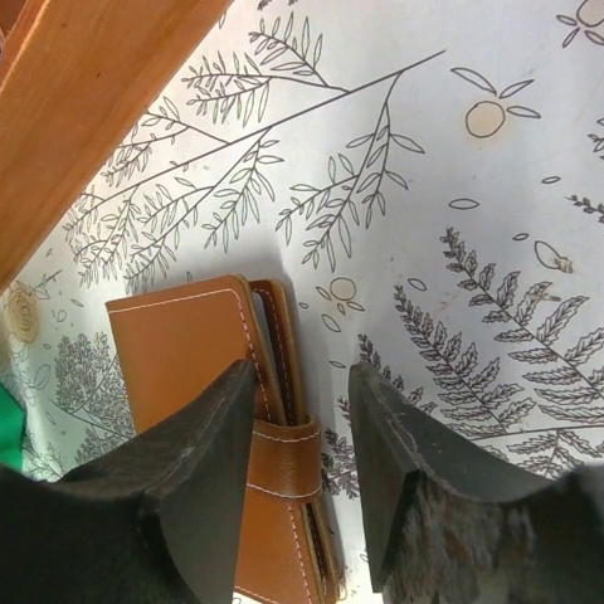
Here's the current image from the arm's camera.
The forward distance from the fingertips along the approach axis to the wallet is 18 millimeters.
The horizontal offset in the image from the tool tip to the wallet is 33 millimeters to the left.
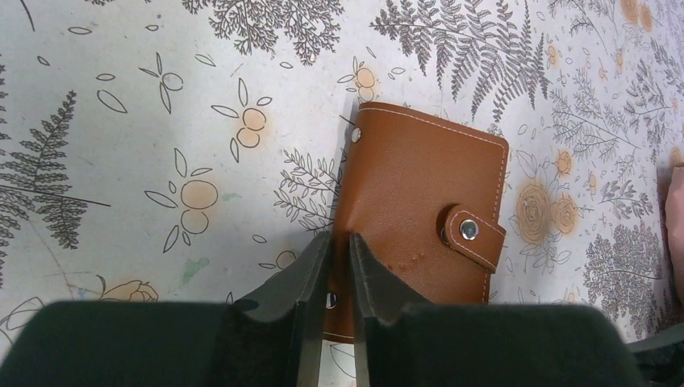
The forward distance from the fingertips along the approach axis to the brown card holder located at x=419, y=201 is 19 millimeters.
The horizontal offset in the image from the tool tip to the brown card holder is 36 millimeters to the right.
